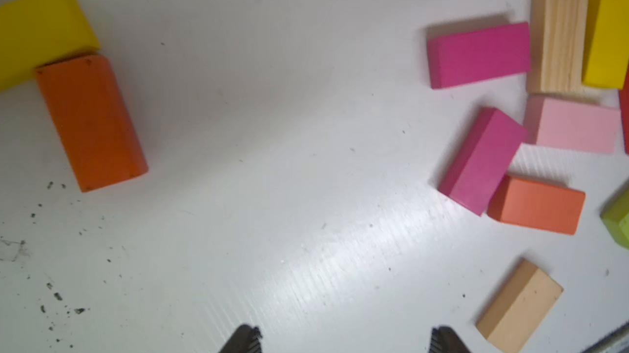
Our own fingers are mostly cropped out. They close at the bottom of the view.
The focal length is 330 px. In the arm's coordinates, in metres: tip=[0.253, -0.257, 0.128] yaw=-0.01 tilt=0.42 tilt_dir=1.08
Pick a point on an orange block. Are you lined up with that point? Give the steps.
Orange block: at (90, 122)
Spot straight below the gripper: (310, 224)
Error right in the image ~ -0.110 m
Error up in the image ~ 0.060 m
Image right, in the arm's axes = (cos(yaw), sin(yaw)) = (cos(-0.01), sin(-0.01)) = (1.000, -0.010)
Image up, in the arm's axes = (-sin(yaw), cos(yaw)) = (0.010, 1.000)
Move = error right * image right + error up * image up = -0.110 * (1.000, -0.010) + 0.060 * (0.010, 1.000) = (-0.109, 0.061) m
New position = tip + move = (0.253, -0.257) + (-0.109, 0.061) = (0.144, -0.196) m
Length of the move = sqrt((-0.109)**2 + 0.061**2) = 0.125 m
Lined up (within 0.02 m)? 0.125 >= 0.02, so no
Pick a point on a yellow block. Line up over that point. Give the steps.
Yellow block: at (16, 38)
Spot straight below the gripper: (310, 224)
Error right in the image ~ -0.138 m
Error up in the image ~ 0.097 m
Image right, in the arm's axes = (cos(yaw), sin(yaw)) = (cos(-0.01), sin(-0.01)) = (1.000, -0.010)
Image up, in the arm's axes = (-sin(yaw), cos(yaw)) = (0.010, 1.000)
Move = error right * image right + error up * image up = -0.138 * (1.000, -0.010) + 0.097 * (0.010, 1.000) = (-0.137, 0.098) m
New position = tip + move = (0.253, -0.257) + (-0.137, 0.098) = (0.116, -0.159) m
Length of the move = sqrt((-0.137)**2 + 0.098**2) = 0.168 m
Lined up before the move (within 0.02 m)? 0.168 >= 0.02, so no
